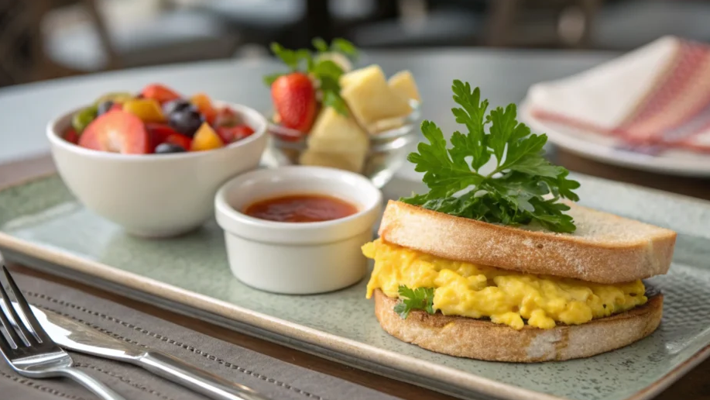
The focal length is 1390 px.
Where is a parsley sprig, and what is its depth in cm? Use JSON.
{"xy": [499, 184], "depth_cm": 60.6}
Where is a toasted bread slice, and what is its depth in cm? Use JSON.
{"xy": [539, 248], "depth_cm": 56.8}
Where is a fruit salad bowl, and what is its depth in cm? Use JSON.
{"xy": [154, 177], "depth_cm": 67.9}
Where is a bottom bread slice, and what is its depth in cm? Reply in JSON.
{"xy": [517, 339], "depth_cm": 55.5}
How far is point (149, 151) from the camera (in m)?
0.69
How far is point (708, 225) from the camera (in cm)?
71.0
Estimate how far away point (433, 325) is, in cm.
56.7
